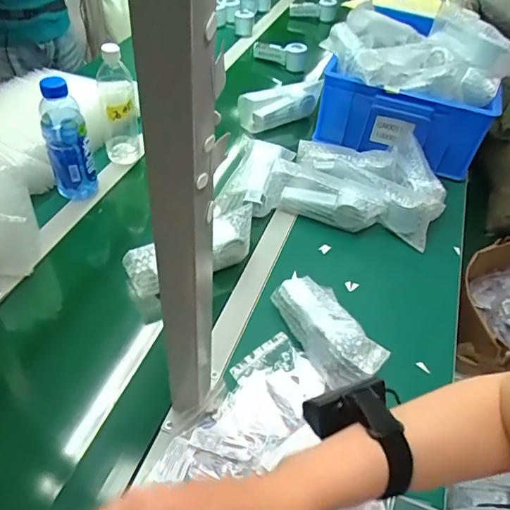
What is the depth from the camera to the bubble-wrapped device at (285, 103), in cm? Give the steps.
Edge pixels: (238, 111), (321, 92)
True span across the line of sight ≈ 19.8 cm
Span in pixels = √((321 - 238)² + (111 - 92)²) = 85 px
Focal length ≈ 470 px
Depth = focal length × true span / span in pixels = 470 × 19.8 / 85 = 109.5 cm
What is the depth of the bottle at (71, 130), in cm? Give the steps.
Edge pixels: (51, 75), (79, 199)
True span across the line of sight ≈ 21.7 cm
Span in pixels = √((79 - 51)² + (199 - 75)²) = 127 px
Depth = focal length × true span / span in pixels = 470 × 21.7 / 127 = 80.3 cm
